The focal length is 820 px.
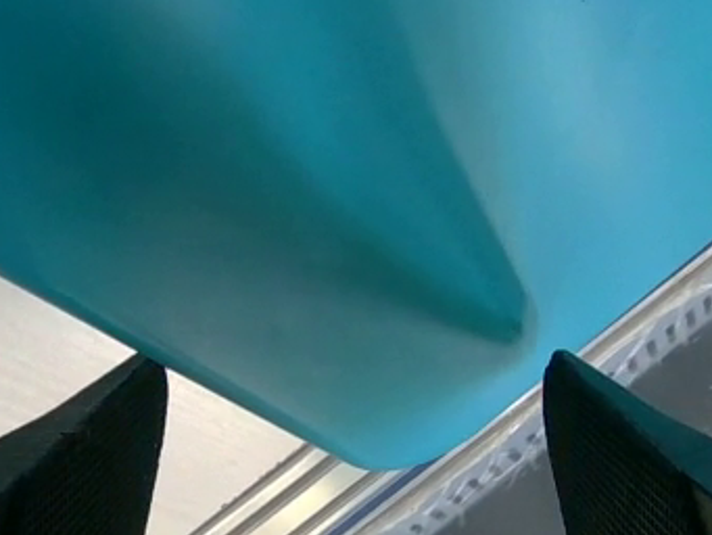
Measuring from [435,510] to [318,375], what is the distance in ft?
0.833

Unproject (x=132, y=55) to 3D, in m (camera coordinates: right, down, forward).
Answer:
(-0.023, -0.022, 0.086)

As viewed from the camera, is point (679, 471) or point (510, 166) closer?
point (679, 471)

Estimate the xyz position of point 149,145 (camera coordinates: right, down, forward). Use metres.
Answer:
(-0.024, -0.014, 0.094)

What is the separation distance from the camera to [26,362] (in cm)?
19.6

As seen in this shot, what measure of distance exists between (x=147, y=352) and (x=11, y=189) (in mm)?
34

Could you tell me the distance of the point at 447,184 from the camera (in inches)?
4.67

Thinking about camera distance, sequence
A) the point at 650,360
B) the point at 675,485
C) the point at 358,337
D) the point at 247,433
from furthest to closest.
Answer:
the point at 650,360 → the point at 247,433 → the point at 358,337 → the point at 675,485

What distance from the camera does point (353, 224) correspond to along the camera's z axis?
11.6 centimetres

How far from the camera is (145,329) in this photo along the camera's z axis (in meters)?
0.112

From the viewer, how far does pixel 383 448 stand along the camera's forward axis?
159 millimetres

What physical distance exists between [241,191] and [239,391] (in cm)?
3.9

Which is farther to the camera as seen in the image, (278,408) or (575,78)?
(278,408)

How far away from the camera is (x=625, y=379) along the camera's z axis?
0.373 metres

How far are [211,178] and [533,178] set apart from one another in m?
0.051

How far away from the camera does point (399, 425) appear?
0.511 feet

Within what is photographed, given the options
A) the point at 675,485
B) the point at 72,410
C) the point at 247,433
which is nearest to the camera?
the point at 675,485

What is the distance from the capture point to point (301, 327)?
0.126 m

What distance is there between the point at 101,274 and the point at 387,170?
0.040m

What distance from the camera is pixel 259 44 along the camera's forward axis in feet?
0.301

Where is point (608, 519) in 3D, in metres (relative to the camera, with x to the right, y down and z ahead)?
(0.034, 0.033, 0.108)

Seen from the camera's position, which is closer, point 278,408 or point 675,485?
point 675,485

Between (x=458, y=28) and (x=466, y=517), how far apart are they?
0.329 m
